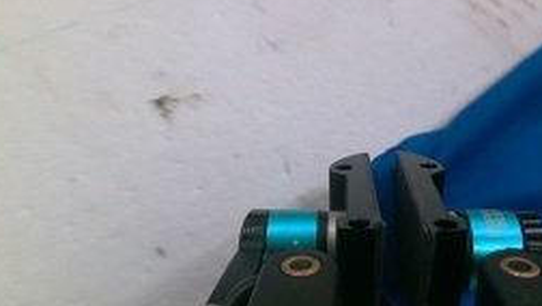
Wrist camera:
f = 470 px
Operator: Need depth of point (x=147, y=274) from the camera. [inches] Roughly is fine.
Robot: 4 inches from the camera.
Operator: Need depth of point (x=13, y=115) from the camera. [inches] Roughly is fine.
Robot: 5 inches from the camera.
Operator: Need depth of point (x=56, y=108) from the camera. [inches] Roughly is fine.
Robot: 5 inches from the camera.
